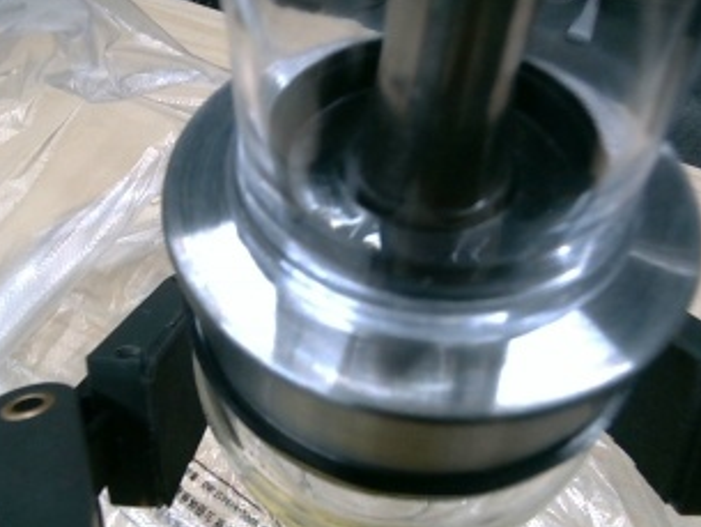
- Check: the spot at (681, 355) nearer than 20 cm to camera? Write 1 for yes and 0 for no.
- 1
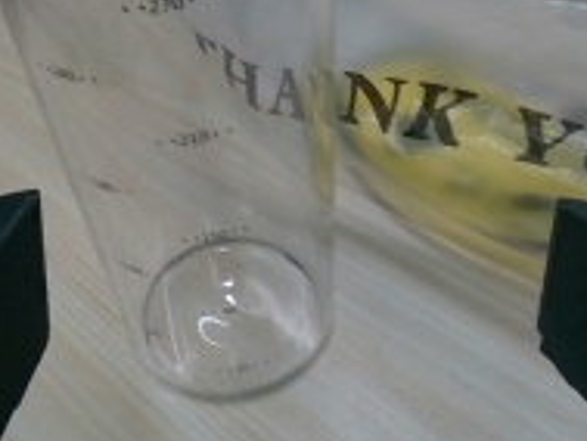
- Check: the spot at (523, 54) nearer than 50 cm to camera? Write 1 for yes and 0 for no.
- 1
